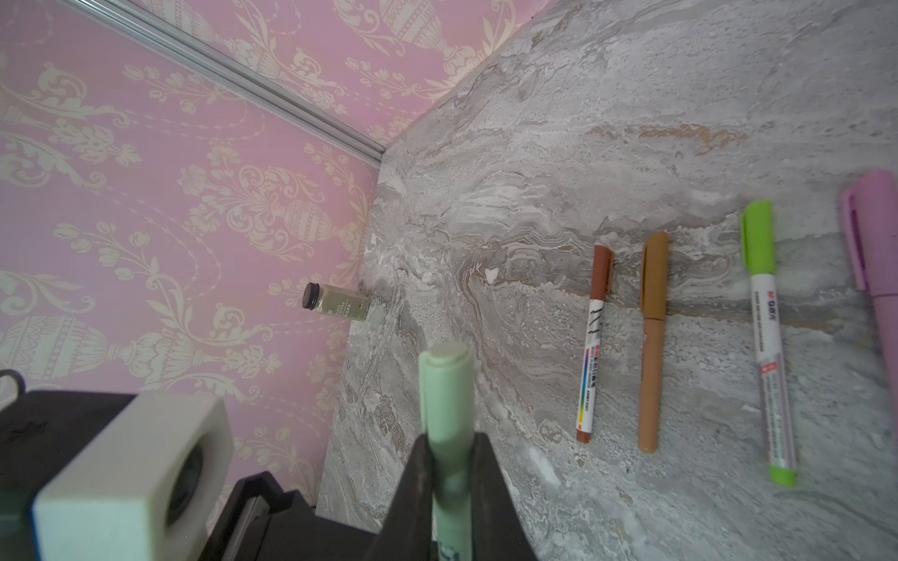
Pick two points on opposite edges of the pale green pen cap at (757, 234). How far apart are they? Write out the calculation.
Actual span ≈ 4.1 cm
Edges: (756, 201), (759, 274)
Span in pixels = sqrt((759 - 756)^2 + (274 - 201)^2) = 73 px
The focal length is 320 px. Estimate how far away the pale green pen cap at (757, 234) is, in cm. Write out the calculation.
Depth = focal length * actual span / span in pixels = 320 * 4.1 / 73 = 18.0 cm
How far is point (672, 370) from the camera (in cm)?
20.6
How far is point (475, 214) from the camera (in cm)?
40.6
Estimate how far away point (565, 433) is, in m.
0.251
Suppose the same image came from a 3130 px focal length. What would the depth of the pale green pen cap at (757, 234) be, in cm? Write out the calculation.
Depth = focal length * actual span / span in pixels = 3130 * 4.1 / 73 = 175.8 cm
